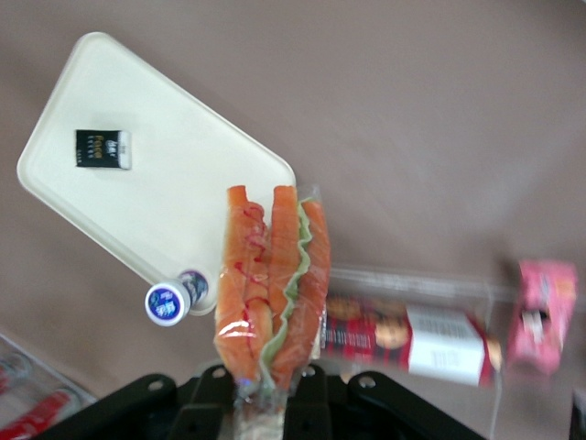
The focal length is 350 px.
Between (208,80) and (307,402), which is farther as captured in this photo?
(208,80)

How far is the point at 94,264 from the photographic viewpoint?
549 mm

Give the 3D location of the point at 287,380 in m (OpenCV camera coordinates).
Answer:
(-0.003, 0.055, 0.121)

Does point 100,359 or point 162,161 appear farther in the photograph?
point 100,359

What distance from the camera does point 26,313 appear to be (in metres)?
0.58

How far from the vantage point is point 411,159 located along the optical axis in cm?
46.6

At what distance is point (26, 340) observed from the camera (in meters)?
0.58

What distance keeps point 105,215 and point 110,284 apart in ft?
0.35

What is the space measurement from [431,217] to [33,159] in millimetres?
602

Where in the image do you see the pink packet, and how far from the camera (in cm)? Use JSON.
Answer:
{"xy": [540, 307], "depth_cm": 40.0}

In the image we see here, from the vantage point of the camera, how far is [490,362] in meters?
0.37

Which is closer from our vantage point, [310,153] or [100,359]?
[310,153]

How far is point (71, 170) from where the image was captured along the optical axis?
1.764 feet

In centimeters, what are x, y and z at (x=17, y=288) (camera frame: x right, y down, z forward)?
(-45.9, 11.1, 57.4)

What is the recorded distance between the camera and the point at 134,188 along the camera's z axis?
1.723 feet

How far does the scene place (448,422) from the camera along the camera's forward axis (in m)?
0.09

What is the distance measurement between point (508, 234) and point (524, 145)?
0.12 m

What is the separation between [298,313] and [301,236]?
0.117 ft
